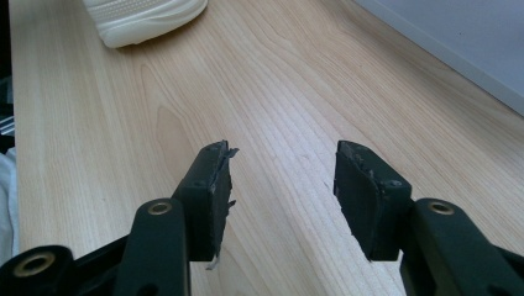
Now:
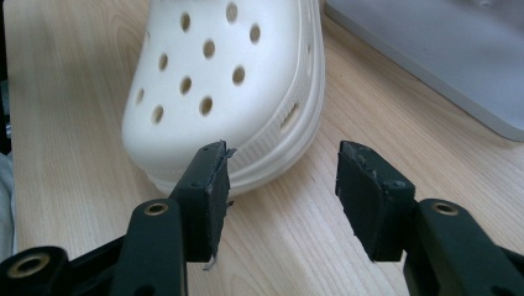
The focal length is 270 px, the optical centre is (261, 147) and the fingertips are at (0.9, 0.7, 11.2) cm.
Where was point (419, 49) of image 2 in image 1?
[454, 34]
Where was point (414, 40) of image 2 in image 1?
[448, 22]
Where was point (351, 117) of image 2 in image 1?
[371, 115]
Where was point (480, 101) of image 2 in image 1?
out of view
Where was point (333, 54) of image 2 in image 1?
[351, 41]
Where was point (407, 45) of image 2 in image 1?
[439, 28]
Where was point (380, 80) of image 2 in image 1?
[406, 71]
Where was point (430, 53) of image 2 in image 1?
[467, 38]
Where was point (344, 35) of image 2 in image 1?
[365, 18]
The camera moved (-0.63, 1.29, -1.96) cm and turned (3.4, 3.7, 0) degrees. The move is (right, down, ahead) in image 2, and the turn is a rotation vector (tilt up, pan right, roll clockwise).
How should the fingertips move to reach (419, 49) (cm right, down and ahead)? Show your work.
Same point in image 1: (454, 34)
Lens distortion: small
Without the rotation = (454, 34) rotated by (-3.4, -3.7, 0) degrees = (425, 57)
Disparity in y = 57 - 49 = 8 px, too small to triangulate
Depth ≈ 25.4 cm
Right of the camera ≈ 15.1 cm
Down from the camera ≈ -9.3 cm
From the fingertips = (right, down, depth) - fingertips = (15.1, -9.3, 25.4) - (0.9, 0.7, 11.2) = (14.2, -10.0, 14.2) cm
Would the fingertips close on that exact spot? no
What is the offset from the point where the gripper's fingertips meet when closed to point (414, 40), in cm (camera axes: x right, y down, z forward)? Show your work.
Same point in image 1: (448, 22)
Lens distortion: small
Without the rotation = (448, 22) rotated by (-3.4, -3.7, 0) degrees = (419, 46)
Disparity in y = 46 - 40 = 6 px, too small to triangulate
Depth ≈ 26.1 cm
Right of the camera ≈ 15.0 cm
Down from the camera ≈ -10.6 cm
From the fingertips = (right, down, depth) - fingertips = (15.0, -10.6, 26.1) - (0.9, 0.7, 11.2) = (14.1, -11.3, 14.9) cm
Would the fingertips close on that exact spot? no
